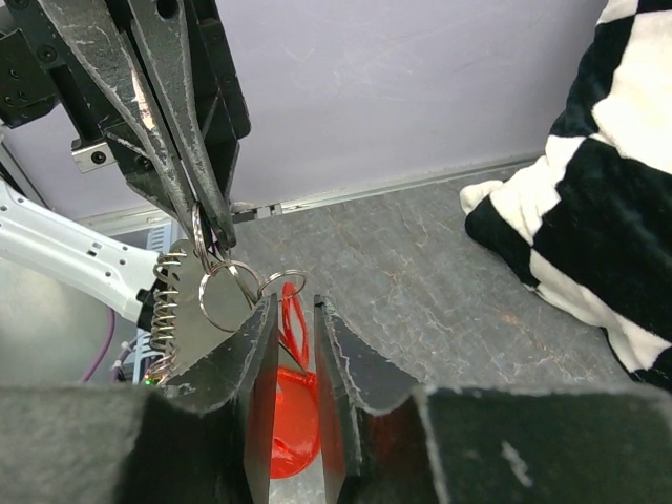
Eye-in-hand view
Give me the range from the camera to pixel (350, 279). Along the camera's viewing axis, pixel (350, 279) is 0.617 m out.
What's the range from the camera to pixel (403, 269)? Pixel (403, 269) is at a depth of 0.624 m.
Please tell me the depth of pixel (173, 125) as seen from the camera. From the lens, pixel (173, 125) is about 0.140 m away.
Range to pixel (517, 363)? In camera coordinates, pixel (517, 363) has a depth of 0.522 m.
How far back from the lens is pixel (657, 27)? The z-distance from the camera to pixel (657, 27) is 0.461 m.
